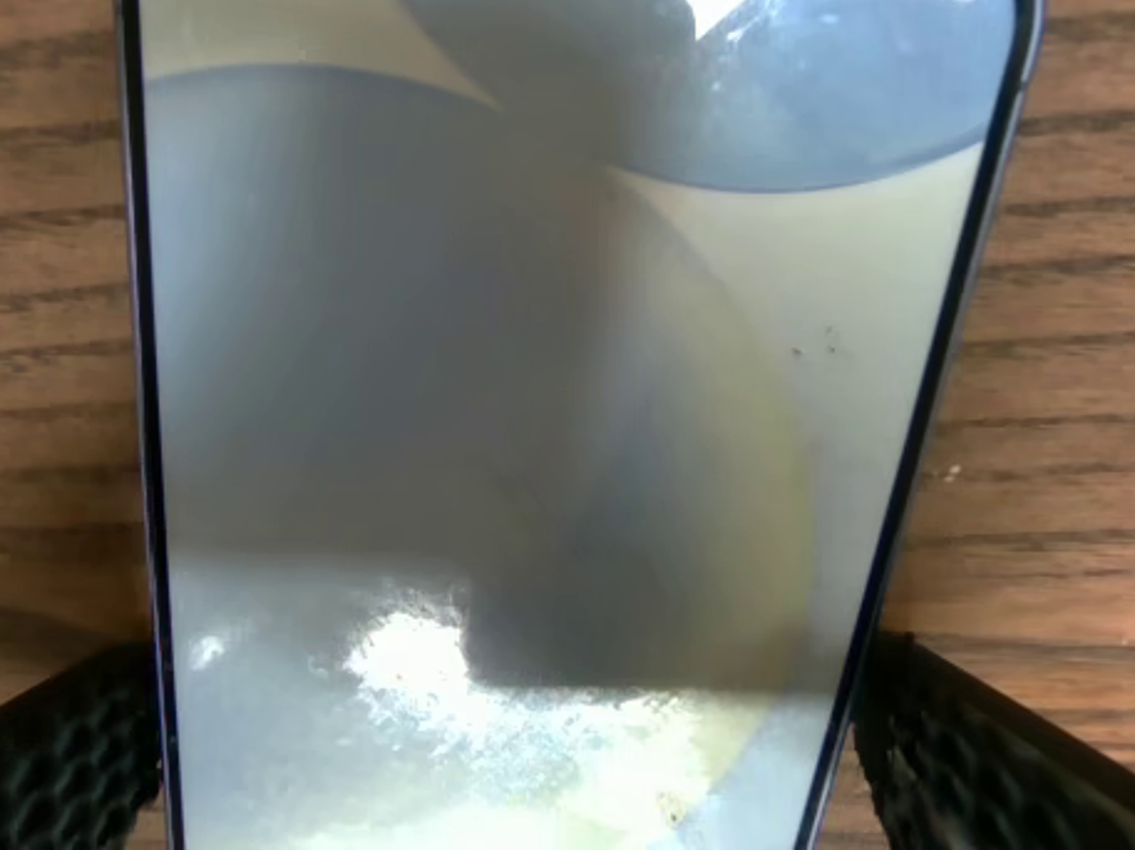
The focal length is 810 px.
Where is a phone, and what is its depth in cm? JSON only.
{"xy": [562, 200], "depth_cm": 7.0}
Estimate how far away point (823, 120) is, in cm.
6.8
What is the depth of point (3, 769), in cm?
6.6
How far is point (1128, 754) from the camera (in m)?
0.100
